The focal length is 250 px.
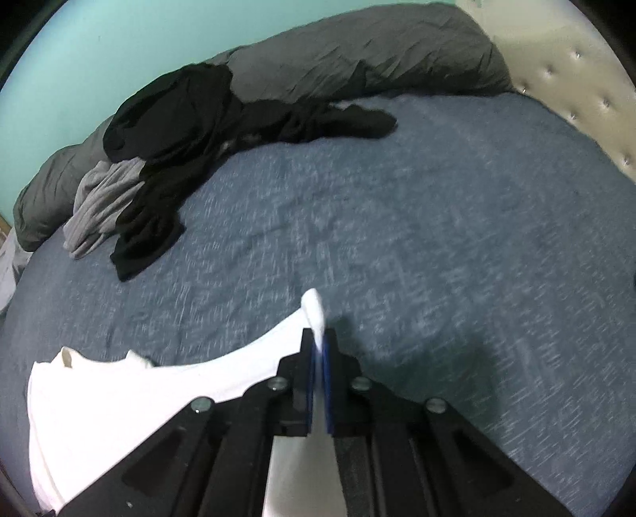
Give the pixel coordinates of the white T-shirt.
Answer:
[119,398]

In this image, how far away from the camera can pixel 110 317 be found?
204 mm

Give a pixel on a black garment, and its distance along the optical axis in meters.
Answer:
[191,131], 0.326 meters

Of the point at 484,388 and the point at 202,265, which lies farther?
the point at 202,265

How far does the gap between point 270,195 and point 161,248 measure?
14.7 cm

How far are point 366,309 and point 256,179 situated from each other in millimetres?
233

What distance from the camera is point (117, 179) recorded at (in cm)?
30.0

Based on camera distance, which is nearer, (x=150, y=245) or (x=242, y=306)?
(x=242, y=306)

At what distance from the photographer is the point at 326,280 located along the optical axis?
18.6 centimetres

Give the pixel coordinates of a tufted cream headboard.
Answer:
(557,80)

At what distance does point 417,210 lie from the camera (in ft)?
0.70

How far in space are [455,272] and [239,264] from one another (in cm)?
18.2

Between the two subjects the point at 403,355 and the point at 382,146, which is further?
the point at 382,146

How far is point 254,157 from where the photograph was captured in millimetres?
347

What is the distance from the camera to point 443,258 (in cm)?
17.7

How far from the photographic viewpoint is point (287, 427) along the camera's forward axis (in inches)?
2.58

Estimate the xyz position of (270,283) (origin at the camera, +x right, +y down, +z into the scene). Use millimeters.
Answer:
(-39, 8, 194)

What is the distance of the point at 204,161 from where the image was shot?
0.33m

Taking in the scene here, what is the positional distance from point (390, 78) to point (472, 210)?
0.40 m

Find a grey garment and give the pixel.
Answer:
(99, 207)

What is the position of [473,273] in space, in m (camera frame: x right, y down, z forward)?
(0.121, 0.000, 0.164)

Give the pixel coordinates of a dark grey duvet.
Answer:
(358, 52)

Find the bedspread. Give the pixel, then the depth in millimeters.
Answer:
[437,223], 201 millimeters
